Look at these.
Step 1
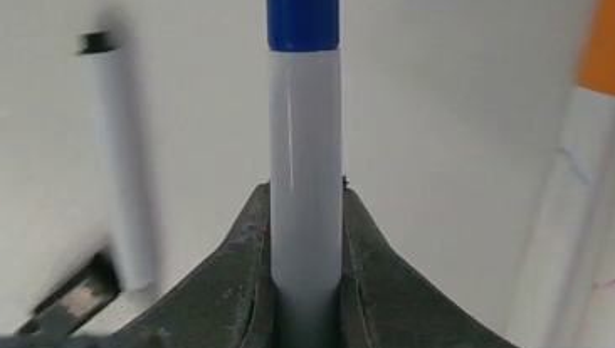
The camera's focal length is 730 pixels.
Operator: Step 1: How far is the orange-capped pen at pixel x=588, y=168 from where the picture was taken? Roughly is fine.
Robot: Approximately 19 cm.
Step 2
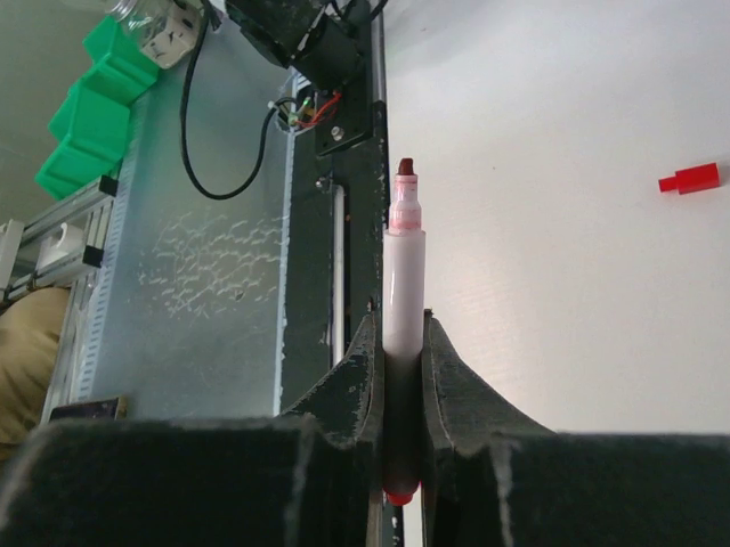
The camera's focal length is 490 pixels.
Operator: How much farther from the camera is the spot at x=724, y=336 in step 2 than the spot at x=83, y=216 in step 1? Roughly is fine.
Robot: 5 cm.
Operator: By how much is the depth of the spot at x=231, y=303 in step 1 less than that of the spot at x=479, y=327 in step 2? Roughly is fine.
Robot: 27 cm.
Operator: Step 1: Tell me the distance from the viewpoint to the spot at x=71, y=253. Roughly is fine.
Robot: Approximately 21 cm.
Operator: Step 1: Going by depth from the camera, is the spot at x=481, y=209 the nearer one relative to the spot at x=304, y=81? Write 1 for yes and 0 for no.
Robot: 0
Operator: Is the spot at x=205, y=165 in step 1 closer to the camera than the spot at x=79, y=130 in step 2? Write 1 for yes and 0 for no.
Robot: 1
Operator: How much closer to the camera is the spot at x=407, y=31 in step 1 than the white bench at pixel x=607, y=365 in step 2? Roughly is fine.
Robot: 11 cm.
